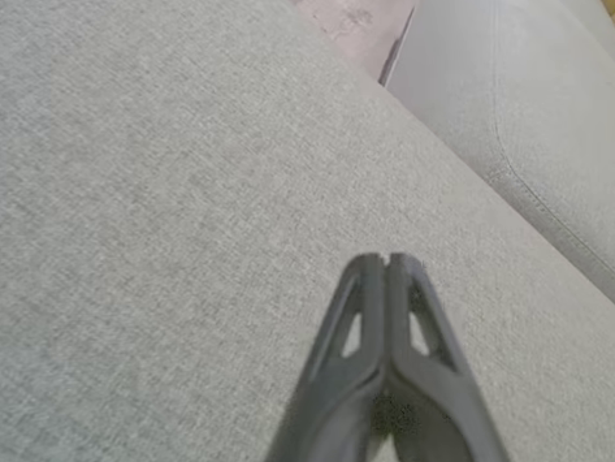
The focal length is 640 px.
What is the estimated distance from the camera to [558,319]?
1.073 feet

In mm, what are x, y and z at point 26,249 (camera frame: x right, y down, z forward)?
(-69, 4, 165)

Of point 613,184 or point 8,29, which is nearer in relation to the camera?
point 8,29

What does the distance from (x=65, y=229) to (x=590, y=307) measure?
31.8 centimetres

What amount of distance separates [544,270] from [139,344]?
0.269 meters

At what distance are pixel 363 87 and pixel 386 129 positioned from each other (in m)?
0.036

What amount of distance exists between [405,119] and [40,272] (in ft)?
0.880

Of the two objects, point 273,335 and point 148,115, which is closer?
point 273,335

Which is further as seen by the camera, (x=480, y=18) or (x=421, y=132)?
(x=480, y=18)

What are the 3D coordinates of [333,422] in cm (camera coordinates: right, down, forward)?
(0.3, 2.1, 7.0)

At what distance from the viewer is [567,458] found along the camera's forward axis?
0.250 metres

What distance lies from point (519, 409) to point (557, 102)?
1.925 feet

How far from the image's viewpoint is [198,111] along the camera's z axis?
0.239 meters

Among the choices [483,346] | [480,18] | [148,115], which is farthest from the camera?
[480,18]

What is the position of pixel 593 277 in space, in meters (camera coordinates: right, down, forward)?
(0.285, 0.047, 0.608)

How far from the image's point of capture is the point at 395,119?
0.369 m

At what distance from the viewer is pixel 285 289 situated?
209 millimetres

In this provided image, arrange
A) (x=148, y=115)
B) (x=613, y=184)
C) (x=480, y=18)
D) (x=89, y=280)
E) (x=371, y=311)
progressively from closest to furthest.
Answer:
(x=371, y=311) < (x=89, y=280) < (x=148, y=115) < (x=613, y=184) < (x=480, y=18)

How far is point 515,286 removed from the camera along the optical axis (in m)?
0.317

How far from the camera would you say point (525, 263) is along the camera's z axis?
34.8 cm

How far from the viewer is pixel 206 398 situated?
169mm

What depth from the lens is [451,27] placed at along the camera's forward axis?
97.7 centimetres

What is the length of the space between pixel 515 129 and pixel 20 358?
580 mm
